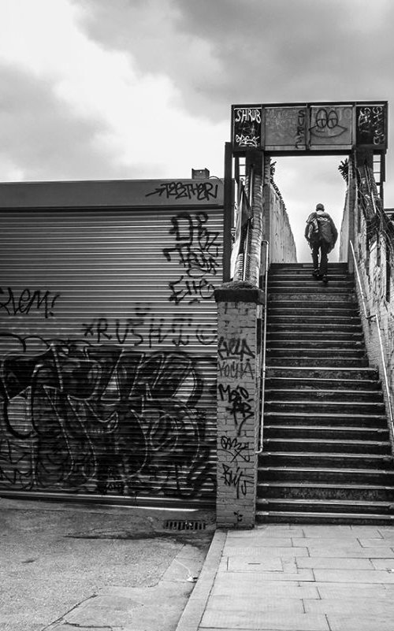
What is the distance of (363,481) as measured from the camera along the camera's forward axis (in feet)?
29.9

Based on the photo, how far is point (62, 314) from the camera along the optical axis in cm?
1057

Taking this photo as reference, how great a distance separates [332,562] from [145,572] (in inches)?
73.9

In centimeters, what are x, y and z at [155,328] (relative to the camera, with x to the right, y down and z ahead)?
(-63, 20, 1034)

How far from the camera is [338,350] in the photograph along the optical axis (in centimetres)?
1142

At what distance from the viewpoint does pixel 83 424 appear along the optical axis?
10125 millimetres

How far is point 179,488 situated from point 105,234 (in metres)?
4.05

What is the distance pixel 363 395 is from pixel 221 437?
271 cm

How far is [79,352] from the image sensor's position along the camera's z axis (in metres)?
10.4

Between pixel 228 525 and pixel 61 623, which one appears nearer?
pixel 61 623

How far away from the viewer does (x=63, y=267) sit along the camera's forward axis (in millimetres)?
10711

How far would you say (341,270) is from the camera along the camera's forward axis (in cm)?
1430

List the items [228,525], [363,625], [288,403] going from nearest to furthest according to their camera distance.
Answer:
[363,625] < [228,525] < [288,403]

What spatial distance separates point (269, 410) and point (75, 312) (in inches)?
131

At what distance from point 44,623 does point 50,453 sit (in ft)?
16.2

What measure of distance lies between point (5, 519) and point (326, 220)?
29.0 ft

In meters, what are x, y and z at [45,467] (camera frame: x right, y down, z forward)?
(-2.25, 2.26, 10.15)

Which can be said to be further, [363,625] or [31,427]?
[31,427]

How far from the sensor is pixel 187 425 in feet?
32.5

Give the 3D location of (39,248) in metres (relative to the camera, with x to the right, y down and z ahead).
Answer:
(-2.48, -1.06, 10.80)

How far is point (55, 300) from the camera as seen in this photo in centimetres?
1062

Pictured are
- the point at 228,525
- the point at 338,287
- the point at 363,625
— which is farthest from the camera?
the point at 338,287

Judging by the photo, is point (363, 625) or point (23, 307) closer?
point (363, 625)
